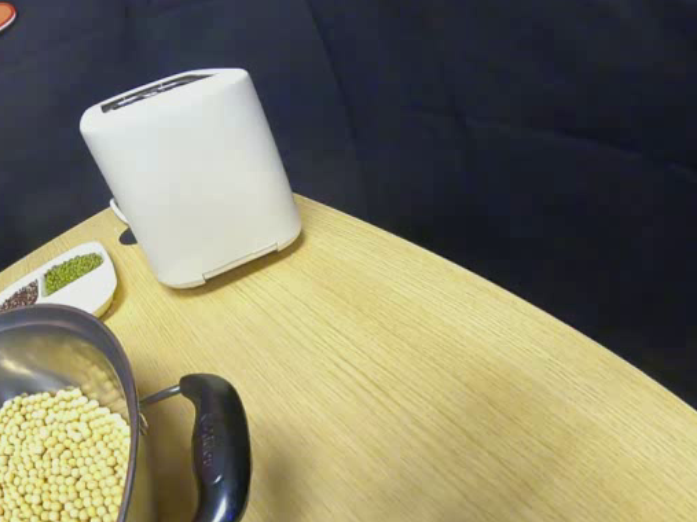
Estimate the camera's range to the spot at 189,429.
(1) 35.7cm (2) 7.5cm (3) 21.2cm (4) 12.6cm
3

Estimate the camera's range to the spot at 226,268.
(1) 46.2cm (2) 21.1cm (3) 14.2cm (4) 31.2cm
4

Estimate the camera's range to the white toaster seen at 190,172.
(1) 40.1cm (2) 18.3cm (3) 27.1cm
3

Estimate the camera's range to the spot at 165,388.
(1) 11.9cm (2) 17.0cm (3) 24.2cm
3

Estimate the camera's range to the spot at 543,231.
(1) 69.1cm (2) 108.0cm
1

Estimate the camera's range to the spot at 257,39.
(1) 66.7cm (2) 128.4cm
1

